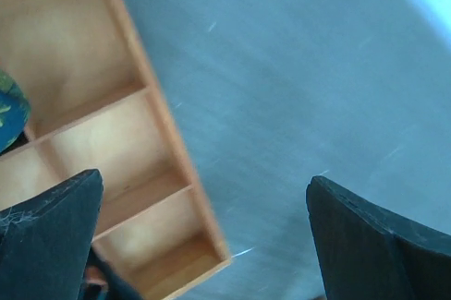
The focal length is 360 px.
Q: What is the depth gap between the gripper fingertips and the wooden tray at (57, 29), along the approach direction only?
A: about 14.3cm
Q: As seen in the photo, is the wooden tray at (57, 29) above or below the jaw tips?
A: above
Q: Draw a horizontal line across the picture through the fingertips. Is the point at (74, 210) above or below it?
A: below
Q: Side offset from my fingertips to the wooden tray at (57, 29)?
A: left 10.8cm
